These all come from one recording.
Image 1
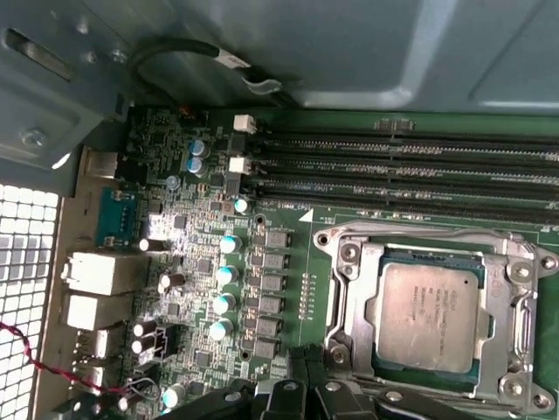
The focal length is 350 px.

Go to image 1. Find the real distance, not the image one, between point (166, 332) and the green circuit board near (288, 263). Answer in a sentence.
That's roughly 6.8 centimetres.

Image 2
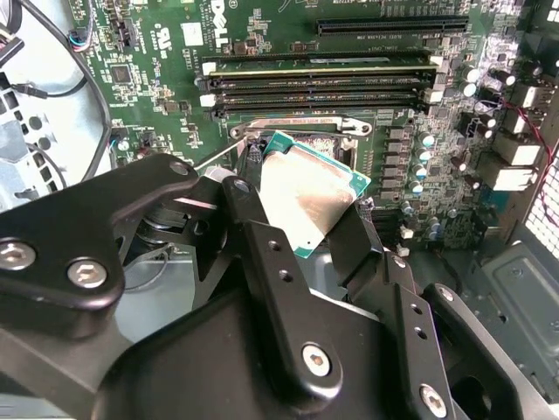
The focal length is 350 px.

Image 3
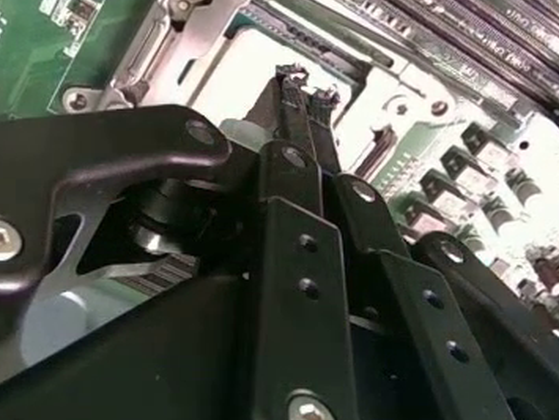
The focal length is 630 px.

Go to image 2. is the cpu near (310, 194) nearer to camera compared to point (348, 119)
Yep

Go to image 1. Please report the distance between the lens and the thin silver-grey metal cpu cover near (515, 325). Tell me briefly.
Maybe 13.9 centimetres.

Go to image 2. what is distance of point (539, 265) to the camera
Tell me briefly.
Roughly 23.2 centimetres from the viewpoint.

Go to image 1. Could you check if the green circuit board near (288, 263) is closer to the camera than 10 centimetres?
Nope

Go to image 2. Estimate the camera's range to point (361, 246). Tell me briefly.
13.0 centimetres, roughly.

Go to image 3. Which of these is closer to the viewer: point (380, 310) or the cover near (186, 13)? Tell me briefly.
Point (380, 310).

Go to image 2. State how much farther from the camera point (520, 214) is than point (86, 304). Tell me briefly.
By about 19.5 centimetres.

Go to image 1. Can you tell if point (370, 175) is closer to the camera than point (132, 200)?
Yep

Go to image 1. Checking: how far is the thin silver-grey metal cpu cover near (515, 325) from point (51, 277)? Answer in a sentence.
My estimate is 20.0 centimetres.

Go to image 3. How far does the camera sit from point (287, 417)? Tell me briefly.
Looks like 6.9 centimetres.

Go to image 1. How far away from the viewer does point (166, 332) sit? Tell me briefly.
About 16.7 centimetres.

